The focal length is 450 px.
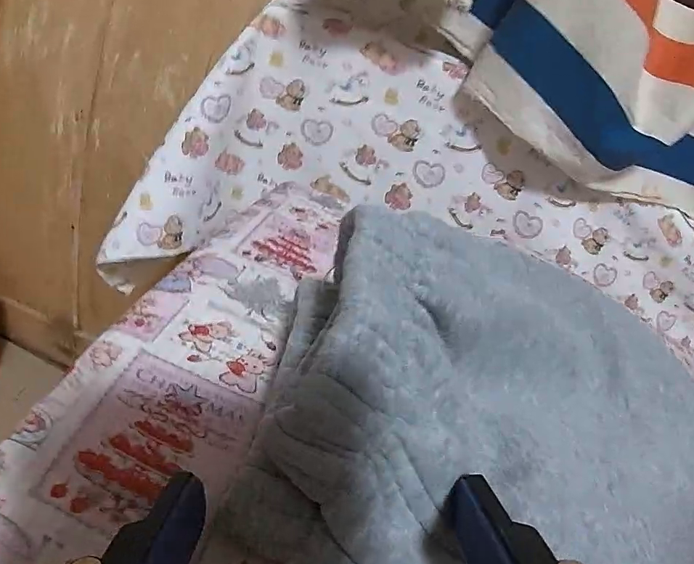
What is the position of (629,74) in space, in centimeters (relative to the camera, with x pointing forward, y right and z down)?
(33.7, 27.2, -21.5)

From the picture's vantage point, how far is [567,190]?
46.9cm

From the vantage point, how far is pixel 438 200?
50.3 centimetres

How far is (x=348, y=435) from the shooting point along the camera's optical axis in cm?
9.8

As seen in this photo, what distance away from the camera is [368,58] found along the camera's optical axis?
1.439 ft

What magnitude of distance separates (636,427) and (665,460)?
2.7cm

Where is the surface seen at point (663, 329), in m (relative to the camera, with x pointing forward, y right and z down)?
(0.518, 0.452, 0.044)

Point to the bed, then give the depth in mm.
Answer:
[152,401], 139 mm

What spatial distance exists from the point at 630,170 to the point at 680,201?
0.302 ft

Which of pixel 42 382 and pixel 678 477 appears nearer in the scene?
pixel 678 477

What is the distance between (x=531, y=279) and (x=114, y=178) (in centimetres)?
77.8

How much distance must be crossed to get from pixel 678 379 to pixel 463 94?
13.73 inches

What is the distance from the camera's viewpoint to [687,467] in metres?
0.179

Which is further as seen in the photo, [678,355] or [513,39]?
[678,355]

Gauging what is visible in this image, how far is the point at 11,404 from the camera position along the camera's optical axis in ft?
2.674

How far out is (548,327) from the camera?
192mm

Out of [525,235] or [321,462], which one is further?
[525,235]

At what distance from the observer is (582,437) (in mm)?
170
